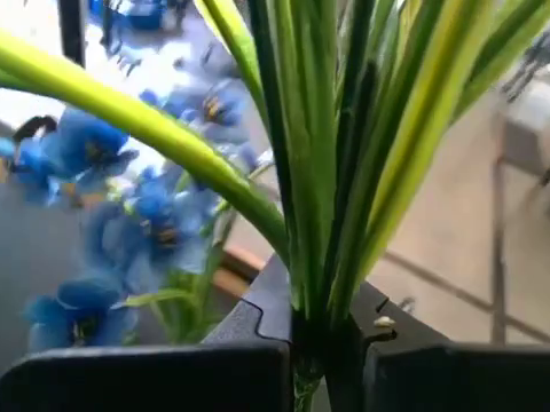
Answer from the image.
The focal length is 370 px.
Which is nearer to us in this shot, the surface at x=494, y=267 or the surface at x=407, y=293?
The surface at x=407, y=293.
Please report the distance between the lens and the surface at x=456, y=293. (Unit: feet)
6.6 ft.
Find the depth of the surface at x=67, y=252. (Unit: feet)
1.5 ft.
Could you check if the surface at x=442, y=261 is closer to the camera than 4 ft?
Nope.
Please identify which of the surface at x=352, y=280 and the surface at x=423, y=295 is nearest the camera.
The surface at x=352, y=280.
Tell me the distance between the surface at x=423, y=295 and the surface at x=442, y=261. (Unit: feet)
1.3 ft.
